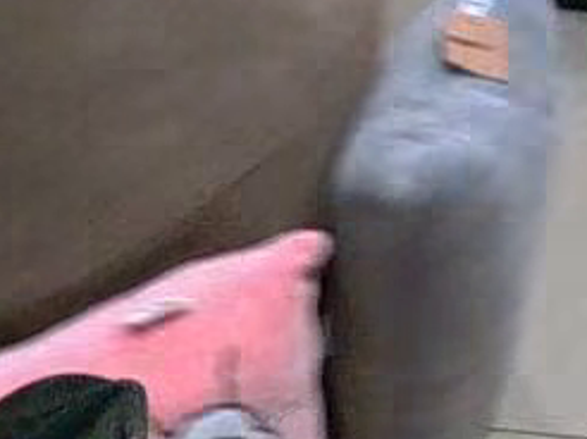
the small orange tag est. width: 0.039 metres
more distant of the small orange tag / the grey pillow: The small orange tag
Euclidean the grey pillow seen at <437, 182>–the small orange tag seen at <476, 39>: 0.131 metres
